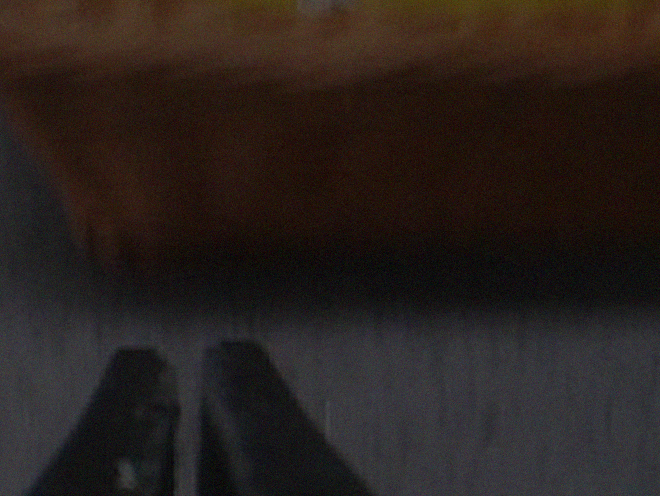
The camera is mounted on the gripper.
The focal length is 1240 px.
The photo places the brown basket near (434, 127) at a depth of 202mm.
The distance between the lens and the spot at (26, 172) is 261mm.
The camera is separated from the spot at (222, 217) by 220mm.
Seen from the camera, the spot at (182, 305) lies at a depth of 229mm.
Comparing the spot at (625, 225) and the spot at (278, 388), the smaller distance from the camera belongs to the spot at (278, 388).
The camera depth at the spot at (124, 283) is 232mm.
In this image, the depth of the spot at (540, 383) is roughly 222mm.
